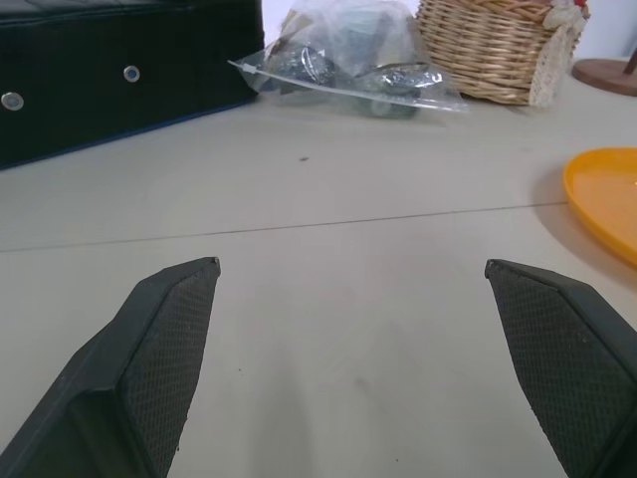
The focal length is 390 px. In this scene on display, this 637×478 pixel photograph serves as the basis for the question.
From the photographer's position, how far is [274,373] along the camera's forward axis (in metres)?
0.17

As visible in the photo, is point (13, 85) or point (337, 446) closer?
point (337, 446)

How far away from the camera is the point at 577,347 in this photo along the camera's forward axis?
0.07m

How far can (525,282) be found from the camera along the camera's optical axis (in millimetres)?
84

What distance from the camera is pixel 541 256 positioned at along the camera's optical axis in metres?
0.25

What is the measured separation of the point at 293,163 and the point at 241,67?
0.440 feet

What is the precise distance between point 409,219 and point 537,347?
0.20 meters

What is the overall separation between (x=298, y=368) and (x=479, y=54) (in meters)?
0.42

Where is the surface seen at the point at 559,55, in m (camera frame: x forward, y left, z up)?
(0.422, -0.260, 0.202)

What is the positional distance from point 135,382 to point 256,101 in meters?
0.43

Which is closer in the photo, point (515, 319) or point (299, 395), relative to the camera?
point (515, 319)

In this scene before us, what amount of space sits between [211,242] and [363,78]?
251 millimetres

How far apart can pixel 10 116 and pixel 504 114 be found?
481 millimetres

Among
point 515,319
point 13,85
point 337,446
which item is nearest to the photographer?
point 515,319

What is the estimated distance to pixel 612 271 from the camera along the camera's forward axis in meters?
0.24

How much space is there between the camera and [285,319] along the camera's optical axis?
199 millimetres

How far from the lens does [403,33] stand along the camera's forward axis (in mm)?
452

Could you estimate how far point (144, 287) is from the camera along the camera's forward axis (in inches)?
3.02

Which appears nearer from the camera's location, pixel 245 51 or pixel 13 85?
pixel 13 85

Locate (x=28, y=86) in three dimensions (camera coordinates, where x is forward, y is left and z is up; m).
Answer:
(0.296, 0.222, 0.119)

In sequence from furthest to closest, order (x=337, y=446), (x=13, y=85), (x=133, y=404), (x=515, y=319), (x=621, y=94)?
(x=621, y=94) > (x=13, y=85) > (x=337, y=446) > (x=515, y=319) > (x=133, y=404)

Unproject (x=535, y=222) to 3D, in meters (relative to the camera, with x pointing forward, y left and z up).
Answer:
(0.281, -0.155, 0.013)

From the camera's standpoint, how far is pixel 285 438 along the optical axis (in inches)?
5.99
